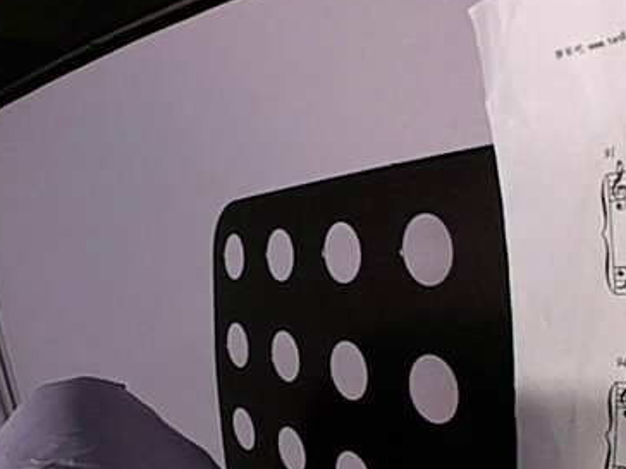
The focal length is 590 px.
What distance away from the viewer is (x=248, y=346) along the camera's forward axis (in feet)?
0.90

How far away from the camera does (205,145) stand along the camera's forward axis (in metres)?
0.68

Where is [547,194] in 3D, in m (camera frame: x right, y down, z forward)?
(0.055, -0.010, 0.130)

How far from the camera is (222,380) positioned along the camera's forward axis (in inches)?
11.69

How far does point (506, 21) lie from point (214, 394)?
67.8cm

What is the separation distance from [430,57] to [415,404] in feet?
1.51

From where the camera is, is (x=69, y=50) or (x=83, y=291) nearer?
(x=83, y=291)

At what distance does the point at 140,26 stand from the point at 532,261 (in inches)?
142.36

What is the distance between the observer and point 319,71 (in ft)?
2.01

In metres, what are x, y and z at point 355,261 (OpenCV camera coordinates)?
(0.015, 0.010, 0.208)

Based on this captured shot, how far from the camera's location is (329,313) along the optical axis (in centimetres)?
22.1

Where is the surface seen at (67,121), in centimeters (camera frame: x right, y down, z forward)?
(-33.6, -16.2, 75.3)

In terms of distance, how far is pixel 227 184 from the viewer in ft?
2.22

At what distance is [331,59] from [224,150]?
0.538 ft

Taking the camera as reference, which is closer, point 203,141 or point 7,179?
point 203,141

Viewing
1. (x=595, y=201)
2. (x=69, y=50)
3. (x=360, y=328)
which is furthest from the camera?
(x=69, y=50)

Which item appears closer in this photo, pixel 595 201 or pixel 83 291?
pixel 595 201

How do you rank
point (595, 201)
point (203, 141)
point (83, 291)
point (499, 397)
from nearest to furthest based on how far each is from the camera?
point (595, 201), point (499, 397), point (203, 141), point (83, 291)

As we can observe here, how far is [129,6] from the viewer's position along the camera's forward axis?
3.33m

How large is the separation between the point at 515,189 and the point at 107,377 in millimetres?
784

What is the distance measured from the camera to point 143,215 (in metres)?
0.73

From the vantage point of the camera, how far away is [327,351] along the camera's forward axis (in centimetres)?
22.3
